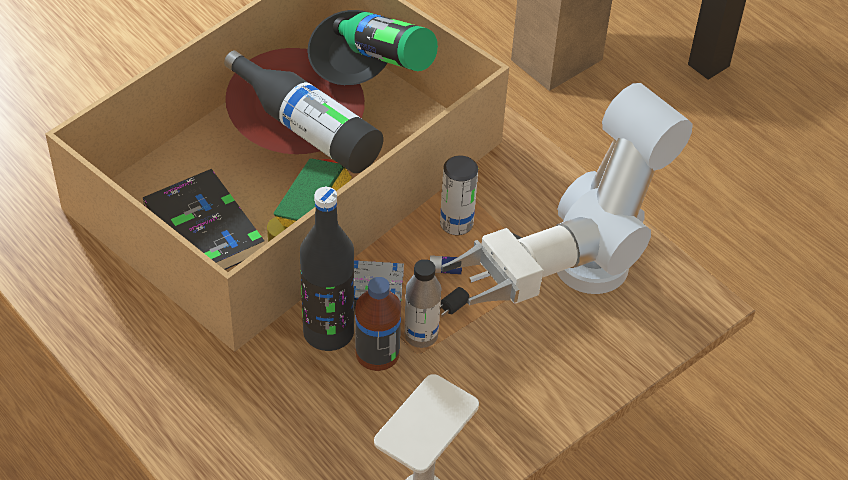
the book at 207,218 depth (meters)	2.40
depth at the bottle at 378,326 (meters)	2.18
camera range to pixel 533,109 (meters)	3.79
